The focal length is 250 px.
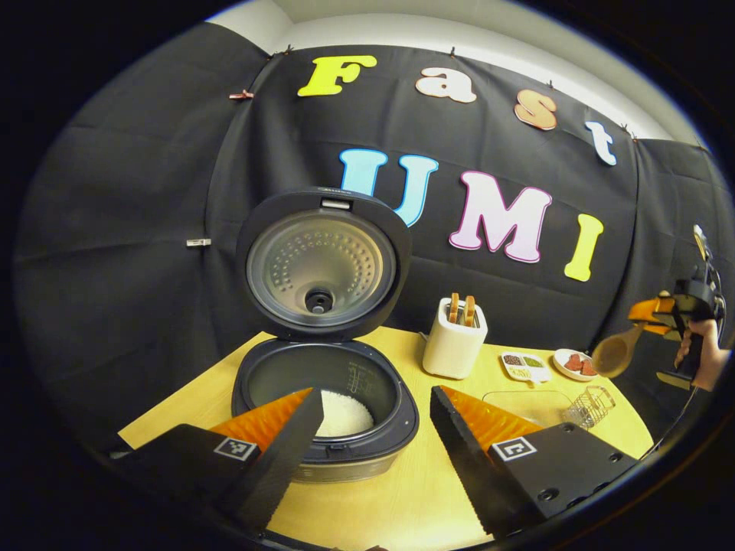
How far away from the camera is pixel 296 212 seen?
0.882 ft

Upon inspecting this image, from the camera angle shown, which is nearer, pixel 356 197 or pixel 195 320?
pixel 356 197

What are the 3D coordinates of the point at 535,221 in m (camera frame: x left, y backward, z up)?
(-0.586, -0.693, 0.221)

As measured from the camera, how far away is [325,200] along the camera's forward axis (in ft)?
0.854

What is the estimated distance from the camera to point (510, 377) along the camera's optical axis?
52.7 cm

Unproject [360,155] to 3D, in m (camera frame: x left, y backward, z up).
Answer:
(0.030, -0.753, 0.470)

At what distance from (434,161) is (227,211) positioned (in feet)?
2.571

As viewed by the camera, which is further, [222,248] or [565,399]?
[222,248]

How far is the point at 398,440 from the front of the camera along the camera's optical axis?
0.209m

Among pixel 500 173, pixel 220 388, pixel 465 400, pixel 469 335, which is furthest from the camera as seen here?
pixel 500 173

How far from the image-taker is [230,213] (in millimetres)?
811

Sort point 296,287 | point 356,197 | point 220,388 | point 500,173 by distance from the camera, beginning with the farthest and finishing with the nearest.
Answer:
point 500,173, point 220,388, point 296,287, point 356,197

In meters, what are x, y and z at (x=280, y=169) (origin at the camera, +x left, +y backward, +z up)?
(0.322, -0.779, 0.440)

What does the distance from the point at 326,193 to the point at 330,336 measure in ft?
0.810

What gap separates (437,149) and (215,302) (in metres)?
1.051

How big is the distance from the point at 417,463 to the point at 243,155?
116.2cm

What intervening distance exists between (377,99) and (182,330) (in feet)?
3.995

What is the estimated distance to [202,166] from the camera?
2.169 ft

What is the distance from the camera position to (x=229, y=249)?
0.834m

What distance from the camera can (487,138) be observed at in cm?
65.7

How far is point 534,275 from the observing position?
73.7 cm

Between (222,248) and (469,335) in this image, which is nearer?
(469,335)

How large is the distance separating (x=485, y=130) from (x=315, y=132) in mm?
613
